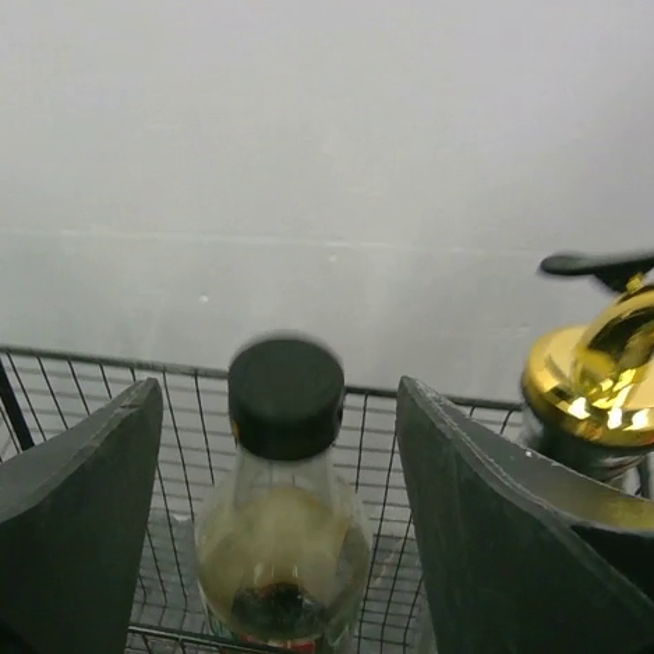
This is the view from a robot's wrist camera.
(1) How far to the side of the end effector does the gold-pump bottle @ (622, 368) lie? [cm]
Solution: For the gold-pump bottle @ (622, 368): 7.4 centimeters right.
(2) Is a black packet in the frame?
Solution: no
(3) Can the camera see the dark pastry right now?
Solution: no
